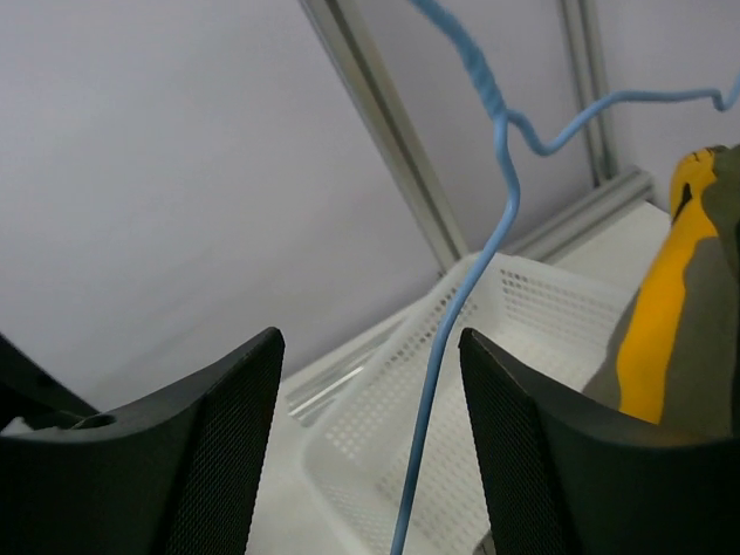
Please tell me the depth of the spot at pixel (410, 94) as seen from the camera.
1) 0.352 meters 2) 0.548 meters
2

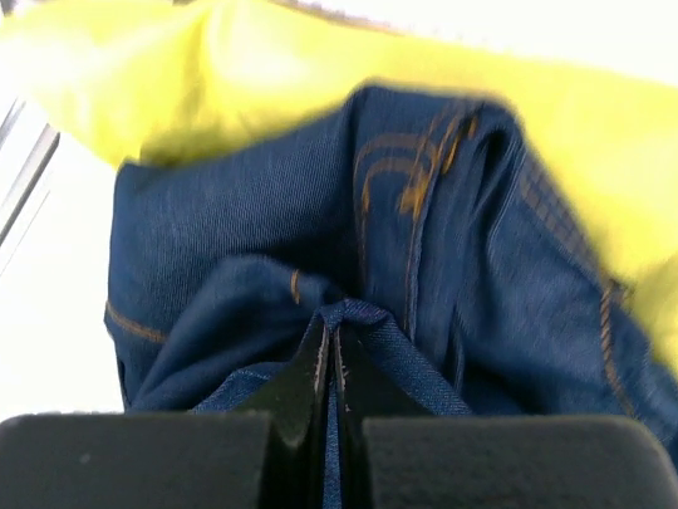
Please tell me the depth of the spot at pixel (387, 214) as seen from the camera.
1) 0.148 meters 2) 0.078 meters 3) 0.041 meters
1

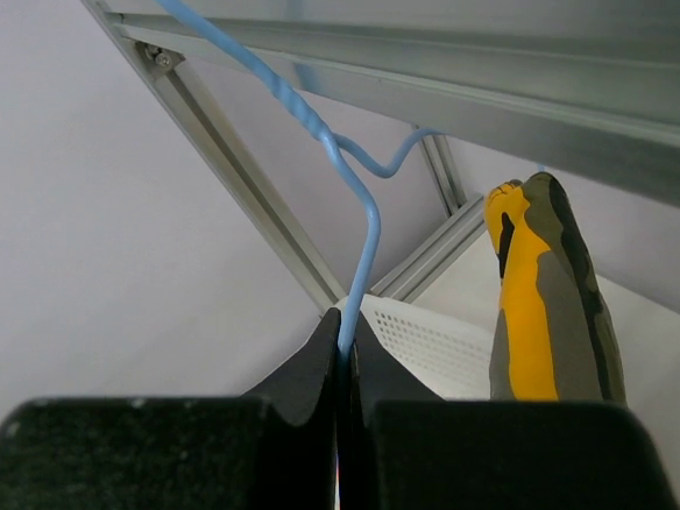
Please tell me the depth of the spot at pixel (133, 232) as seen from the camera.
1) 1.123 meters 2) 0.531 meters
2

